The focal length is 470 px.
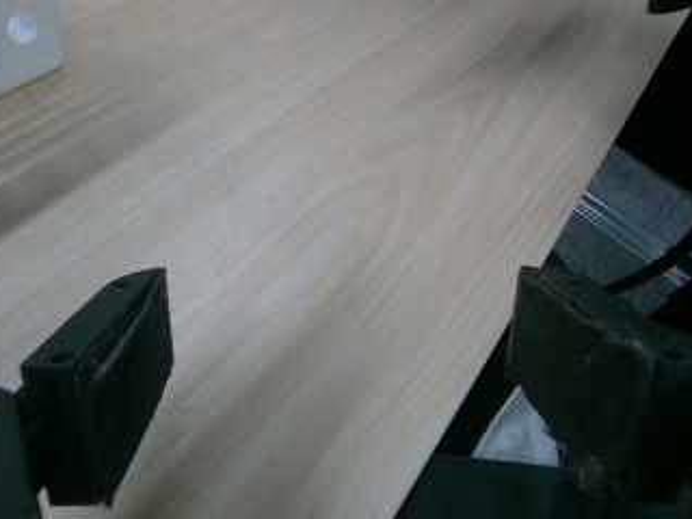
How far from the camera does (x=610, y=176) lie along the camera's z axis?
1252 mm

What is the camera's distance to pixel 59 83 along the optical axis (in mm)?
152

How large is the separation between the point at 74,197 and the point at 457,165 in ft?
0.47

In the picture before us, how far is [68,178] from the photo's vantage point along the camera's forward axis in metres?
0.14

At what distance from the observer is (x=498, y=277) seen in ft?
0.57

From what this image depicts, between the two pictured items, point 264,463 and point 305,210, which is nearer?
point 264,463

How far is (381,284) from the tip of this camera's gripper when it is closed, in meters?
0.04

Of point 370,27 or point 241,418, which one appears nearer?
point 241,418

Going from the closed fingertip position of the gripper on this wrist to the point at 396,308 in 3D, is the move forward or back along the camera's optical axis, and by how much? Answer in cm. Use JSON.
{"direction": "forward", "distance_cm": 3.9}

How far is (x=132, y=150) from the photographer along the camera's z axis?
0.15 meters

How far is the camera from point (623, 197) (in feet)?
4.03

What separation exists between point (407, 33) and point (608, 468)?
0.21m

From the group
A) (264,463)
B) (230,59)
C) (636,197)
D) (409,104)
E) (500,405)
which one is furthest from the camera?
(636,197)

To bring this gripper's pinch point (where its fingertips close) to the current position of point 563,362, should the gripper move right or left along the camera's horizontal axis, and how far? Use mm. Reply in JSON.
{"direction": "right", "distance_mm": 38}

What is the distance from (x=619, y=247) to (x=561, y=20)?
101.2 cm

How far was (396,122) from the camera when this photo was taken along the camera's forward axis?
196 millimetres

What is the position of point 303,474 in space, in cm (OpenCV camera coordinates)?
(-1.1, 5.5, 12.0)

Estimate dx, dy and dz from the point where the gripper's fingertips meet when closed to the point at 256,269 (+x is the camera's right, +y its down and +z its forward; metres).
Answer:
(-0.027, -0.005, 0.029)

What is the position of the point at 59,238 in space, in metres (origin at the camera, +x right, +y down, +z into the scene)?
(-0.082, -0.006, 0.127)

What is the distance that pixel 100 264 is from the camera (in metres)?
0.13

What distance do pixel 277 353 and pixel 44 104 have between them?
112 mm

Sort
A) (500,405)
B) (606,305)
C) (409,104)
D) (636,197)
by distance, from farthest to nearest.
(636,197)
(500,405)
(409,104)
(606,305)

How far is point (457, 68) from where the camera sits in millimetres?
229

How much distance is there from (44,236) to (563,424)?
0.441ft

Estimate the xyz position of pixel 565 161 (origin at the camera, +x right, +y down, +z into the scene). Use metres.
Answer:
(0.098, -0.044, 0.220)

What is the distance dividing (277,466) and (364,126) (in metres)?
0.13

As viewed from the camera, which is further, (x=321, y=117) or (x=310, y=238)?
(x=321, y=117)
